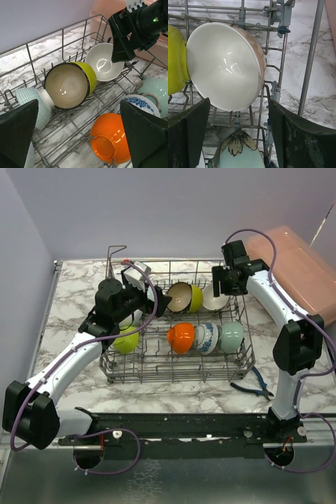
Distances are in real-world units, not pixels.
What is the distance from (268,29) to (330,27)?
133mm

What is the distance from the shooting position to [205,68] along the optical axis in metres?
0.204

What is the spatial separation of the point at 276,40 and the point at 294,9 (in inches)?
2.43

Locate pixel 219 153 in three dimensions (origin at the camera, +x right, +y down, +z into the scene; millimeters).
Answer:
(-52, 112, 216)

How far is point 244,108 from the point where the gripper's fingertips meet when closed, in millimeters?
32

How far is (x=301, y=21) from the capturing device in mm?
263

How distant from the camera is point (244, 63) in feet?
0.689

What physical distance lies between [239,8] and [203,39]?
118mm

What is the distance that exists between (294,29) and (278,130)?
22.1 cm

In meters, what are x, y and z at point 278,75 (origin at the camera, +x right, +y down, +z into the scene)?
(0.054, -0.017, 0.289)

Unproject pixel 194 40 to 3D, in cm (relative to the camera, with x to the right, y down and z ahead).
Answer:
(-7.4, -5.6, 17.0)

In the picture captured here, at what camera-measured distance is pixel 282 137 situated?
0.095 meters

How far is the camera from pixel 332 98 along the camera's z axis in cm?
30.9

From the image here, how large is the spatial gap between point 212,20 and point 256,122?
233 mm

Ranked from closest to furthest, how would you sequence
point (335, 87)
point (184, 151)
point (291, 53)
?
point (184, 151)
point (291, 53)
point (335, 87)

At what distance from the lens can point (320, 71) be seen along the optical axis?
291 millimetres

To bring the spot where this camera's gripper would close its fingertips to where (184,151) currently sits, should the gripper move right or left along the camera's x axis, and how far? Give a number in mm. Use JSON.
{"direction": "left", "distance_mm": 29}

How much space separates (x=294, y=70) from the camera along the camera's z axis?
28.7 centimetres

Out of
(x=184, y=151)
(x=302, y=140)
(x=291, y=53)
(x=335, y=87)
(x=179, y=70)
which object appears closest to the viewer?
(x=302, y=140)

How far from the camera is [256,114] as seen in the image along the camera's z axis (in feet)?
1.013

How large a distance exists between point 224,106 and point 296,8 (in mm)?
219

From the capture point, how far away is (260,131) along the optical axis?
12.59 inches

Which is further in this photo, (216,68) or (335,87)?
(335,87)

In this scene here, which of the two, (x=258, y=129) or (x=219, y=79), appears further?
(x=258, y=129)

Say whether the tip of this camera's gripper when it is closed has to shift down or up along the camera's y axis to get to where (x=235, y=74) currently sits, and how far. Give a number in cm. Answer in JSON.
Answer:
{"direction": "up", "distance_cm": 3.6}

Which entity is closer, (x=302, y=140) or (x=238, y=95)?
(x=302, y=140)

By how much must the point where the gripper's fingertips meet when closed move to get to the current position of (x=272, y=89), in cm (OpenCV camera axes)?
(4.6, -1.2, 6.1)
